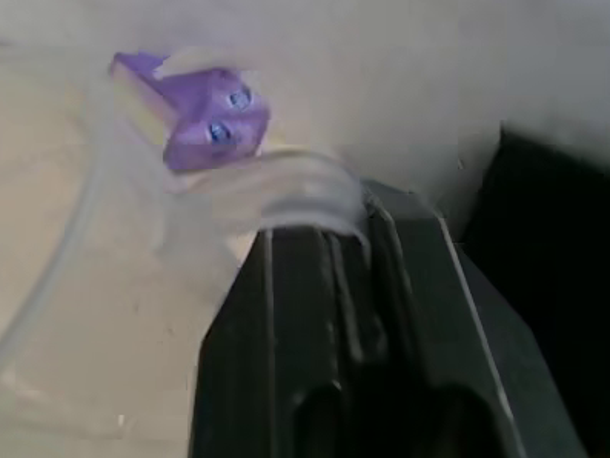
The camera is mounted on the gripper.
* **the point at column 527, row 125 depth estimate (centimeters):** 84.5
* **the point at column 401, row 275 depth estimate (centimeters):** 6.8
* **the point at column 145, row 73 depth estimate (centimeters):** 54.1
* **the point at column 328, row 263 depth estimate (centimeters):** 7.0
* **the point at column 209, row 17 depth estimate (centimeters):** 62.3
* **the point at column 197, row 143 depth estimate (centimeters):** 54.2
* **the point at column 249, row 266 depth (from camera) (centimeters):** 6.8
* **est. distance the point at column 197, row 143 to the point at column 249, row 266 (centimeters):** 48.9
